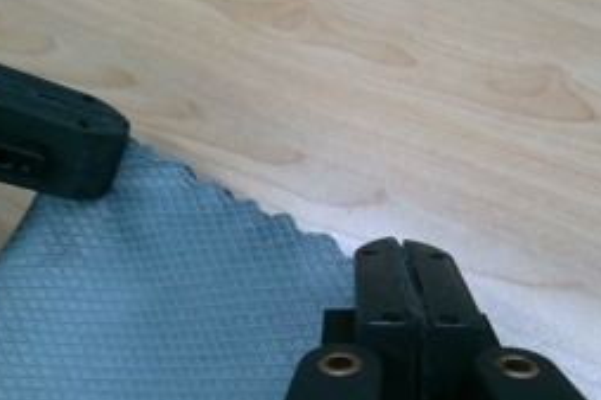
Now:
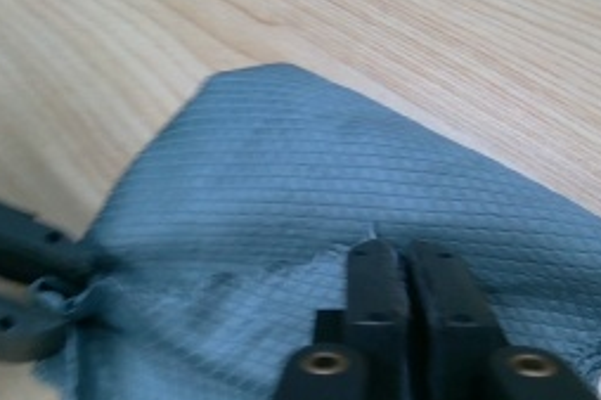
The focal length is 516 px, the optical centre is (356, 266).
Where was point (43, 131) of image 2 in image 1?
out of view
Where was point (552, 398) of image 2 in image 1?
on the gripper
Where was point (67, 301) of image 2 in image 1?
moved
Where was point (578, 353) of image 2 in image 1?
out of view
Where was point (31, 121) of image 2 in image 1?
out of view
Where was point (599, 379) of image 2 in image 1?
out of view
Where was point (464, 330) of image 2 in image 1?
on the gripper
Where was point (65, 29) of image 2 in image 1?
out of view
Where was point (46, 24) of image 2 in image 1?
out of view
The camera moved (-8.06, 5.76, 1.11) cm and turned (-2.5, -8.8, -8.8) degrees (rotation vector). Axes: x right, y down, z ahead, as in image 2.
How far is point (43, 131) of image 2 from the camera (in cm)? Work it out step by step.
In image 1: out of view, so can't triangulate
Depth by eye: about 17.9 cm
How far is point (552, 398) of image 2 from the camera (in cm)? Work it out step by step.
In image 1: it moves with the camera, so can't triangulate
Depth by eye: about 6.3 cm
